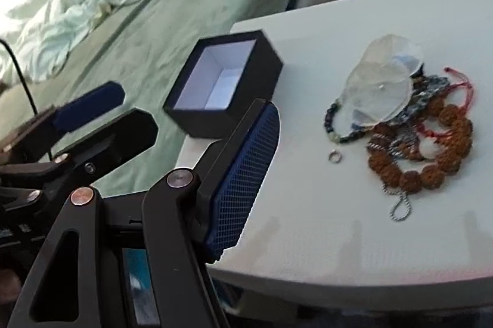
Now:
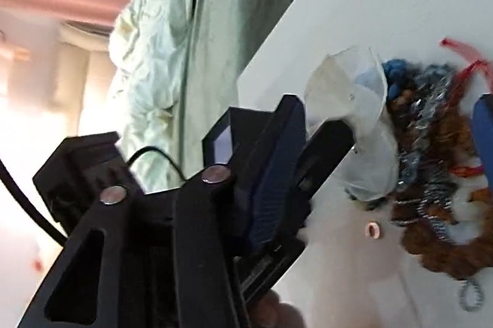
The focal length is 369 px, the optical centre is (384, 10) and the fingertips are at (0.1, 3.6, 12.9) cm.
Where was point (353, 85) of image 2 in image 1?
[392, 58]
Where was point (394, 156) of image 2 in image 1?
[406, 100]
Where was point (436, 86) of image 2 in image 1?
[434, 84]
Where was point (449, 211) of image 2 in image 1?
[412, 150]
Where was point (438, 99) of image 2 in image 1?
[438, 88]
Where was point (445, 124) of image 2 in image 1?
[434, 103]
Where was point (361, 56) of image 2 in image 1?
[409, 46]
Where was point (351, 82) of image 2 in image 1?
[392, 56]
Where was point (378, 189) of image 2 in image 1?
[379, 117]
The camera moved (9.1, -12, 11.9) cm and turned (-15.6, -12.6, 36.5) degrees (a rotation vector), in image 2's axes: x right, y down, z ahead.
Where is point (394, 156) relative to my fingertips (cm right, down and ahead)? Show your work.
Match in image 1: (406, 100)
Lens distortion: small
Without the rotation = (406, 100) rotated by (15.6, 12.6, -36.5) degrees = (504, -51)
Shift in y = -51 − 156 = -207 px
Pixels from centre = -51 − 10 = -61 px
Depth = (focal length × move down − pixels from centre × move ahead) / shift = (369 × (-12) − (-61) × 11.9) / (-207) = (-4428 − (-725.9)) / (-207) = -3702.1 / (-207) = 17.9 cm
Right of the camera ≈ 0.5 cm
Down from the camera ≈ 7.5 cm
Offset = (right, down, depth) − fingertips = (0.5, 7.5, 17.9) − (0.1, 3.6, 12.9) = (0.4, 3.9, 5.0) cm
Between the fingers? no
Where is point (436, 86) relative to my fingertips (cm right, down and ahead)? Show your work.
Match in image 1: (434, 84)
Lens distortion: small
Without the rotation = (434, 84) rotated by (15.6, 12.6, -36.5) degrees = (520, -83)
Shift in y = -83 − 86 = -169 px
Pixels from centre = -83 − 10 = -93 px
Depth = (focal length × move down − pixels from centre × move ahead) / shift = (369 × (-12) − (-93) × 11.9) / (-169) = (-4428 − (-1106.7)) / (-169) = -3321.3 / (-169) = 19.7 cm
Right of the camera = (x − centre x) × depth / focal length = (436 − 384) × 19.7 / 369 = 2.8 cm
Down from the camera = (y − centre y) × depth / focal length = (86 − 10) × 19.7 / 369 = 4.1 cm
Offset = (right, down, depth) − fingertips = (2.8, 4.1, 19.7) − (0.1, 3.6, 12.9) = (2.7, 0.5, 6.8) cm
Between the fingers? no
